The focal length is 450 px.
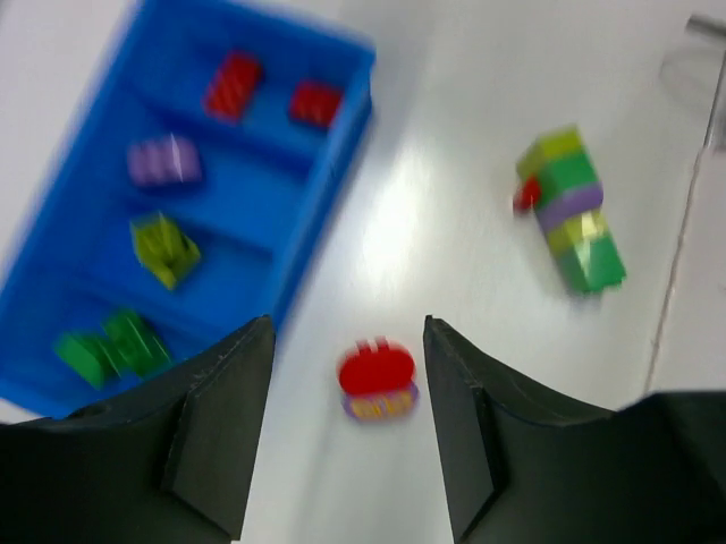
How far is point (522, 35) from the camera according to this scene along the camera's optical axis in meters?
0.418

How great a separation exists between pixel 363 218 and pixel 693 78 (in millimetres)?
330

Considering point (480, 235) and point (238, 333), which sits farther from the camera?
point (480, 235)

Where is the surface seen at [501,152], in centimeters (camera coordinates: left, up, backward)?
(-12.3, 11.0, -40.5)

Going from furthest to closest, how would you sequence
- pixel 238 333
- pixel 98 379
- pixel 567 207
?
1. pixel 98 379
2. pixel 567 207
3. pixel 238 333

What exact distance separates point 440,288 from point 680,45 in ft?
1.048

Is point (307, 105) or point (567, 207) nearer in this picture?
point (567, 207)

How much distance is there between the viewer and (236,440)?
10.9 cm

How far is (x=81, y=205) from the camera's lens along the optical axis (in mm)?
363

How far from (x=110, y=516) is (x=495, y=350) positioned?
14.05 inches

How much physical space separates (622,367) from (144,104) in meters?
0.474

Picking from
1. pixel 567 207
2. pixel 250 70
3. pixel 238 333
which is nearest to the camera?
pixel 238 333

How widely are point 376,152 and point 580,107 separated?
0.193 m

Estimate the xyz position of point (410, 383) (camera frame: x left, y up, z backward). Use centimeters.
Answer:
(-3.4, -8.9, -35.5)

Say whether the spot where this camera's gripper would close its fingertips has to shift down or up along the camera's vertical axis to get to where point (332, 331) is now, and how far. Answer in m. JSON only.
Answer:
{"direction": "down", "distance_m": 0.033}

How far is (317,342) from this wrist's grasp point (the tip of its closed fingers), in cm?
24.9

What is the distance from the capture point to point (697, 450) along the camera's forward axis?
33 mm

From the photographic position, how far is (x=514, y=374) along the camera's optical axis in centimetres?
9.4

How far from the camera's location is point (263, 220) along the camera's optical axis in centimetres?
40.3

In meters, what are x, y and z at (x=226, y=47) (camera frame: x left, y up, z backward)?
(0.131, 0.210, -0.410)

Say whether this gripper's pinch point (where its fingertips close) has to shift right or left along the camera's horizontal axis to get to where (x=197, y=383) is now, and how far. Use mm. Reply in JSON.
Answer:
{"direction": "left", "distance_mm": 28}

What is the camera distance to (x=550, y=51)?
41.5 cm

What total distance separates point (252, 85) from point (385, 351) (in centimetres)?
26.7

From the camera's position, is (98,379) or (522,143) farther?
(522,143)

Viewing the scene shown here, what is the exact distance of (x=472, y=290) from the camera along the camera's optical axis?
1.284 feet

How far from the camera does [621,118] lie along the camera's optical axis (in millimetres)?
404

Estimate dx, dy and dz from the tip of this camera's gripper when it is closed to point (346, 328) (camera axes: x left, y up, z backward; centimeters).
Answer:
(1.2, -3.0, -24.3)
